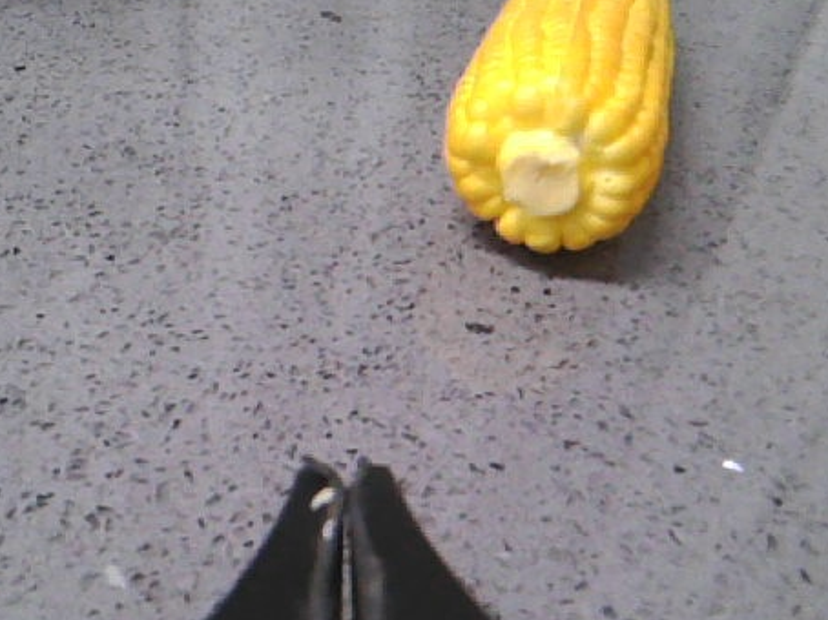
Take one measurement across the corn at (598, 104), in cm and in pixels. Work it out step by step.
True size ≈ 5.4 cm
Edge pixels: (483, 37), (666, 144)
Size in pixels = √((666 − 483)² + (144 − 37)²) = 212 px
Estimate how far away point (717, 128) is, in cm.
27.9
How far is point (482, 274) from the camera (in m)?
0.21
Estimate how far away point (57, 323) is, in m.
0.19
